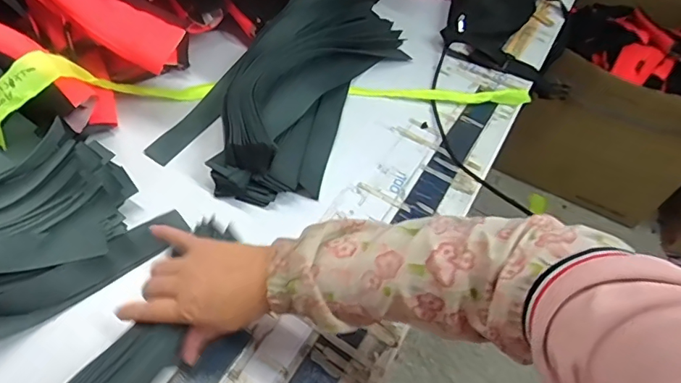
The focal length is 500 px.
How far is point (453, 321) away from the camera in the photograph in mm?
419

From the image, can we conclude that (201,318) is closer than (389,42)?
Yes

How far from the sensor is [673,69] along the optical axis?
1559 mm

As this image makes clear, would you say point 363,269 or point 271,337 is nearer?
point 363,269

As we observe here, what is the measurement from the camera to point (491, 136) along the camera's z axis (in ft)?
2.521

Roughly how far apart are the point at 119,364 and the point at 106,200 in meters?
0.193

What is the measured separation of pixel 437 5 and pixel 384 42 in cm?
21.1

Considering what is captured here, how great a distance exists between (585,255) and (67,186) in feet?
1.615

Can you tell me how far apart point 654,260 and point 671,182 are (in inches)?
52.86

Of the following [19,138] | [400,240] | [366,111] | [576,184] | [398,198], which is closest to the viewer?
[400,240]

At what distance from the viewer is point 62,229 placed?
50.3cm

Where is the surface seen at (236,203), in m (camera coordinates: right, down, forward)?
(-0.132, 0.016, 0.613)

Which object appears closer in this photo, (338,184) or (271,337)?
(271,337)

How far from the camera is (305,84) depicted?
2.367ft

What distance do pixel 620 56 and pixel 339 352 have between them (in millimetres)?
1372

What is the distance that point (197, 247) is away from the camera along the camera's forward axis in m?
0.475

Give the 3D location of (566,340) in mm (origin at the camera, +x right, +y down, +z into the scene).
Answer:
(131, 87, 338)

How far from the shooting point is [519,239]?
40.1 cm

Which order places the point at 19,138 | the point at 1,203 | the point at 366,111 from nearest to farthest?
the point at 1,203 < the point at 19,138 < the point at 366,111

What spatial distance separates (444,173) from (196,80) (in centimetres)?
38.5

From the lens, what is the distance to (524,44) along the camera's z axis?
2.938ft

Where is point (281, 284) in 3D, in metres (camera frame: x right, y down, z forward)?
(-0.053, 0.080, 0.438)

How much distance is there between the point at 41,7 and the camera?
0.570m
